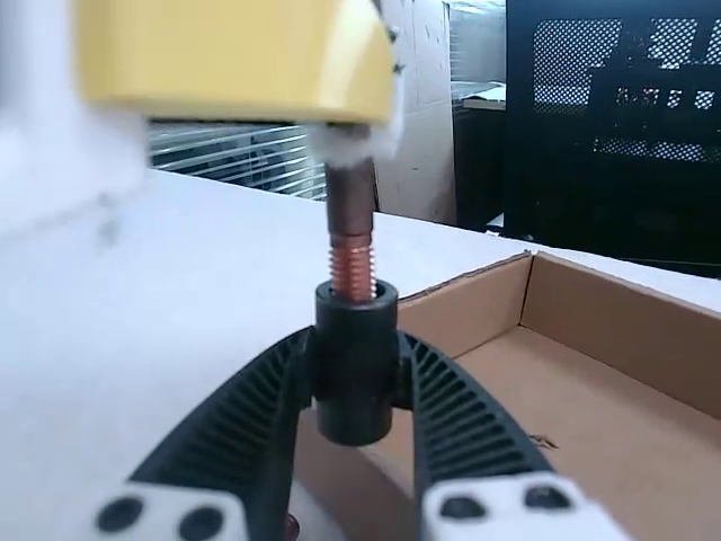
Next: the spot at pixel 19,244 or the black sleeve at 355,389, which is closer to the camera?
The black sleeve at 355,389.
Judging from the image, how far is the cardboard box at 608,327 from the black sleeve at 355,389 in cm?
~14.4 cm.
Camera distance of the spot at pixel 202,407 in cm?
~9.7 cm.
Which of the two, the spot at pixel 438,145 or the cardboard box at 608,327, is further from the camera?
The spot at pixel 438,145.
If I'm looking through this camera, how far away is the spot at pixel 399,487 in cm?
~12.7 cm.
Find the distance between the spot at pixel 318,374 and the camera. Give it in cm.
~11.9 cm.
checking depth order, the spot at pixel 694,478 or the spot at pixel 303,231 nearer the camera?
The spot at pixel 694,478.
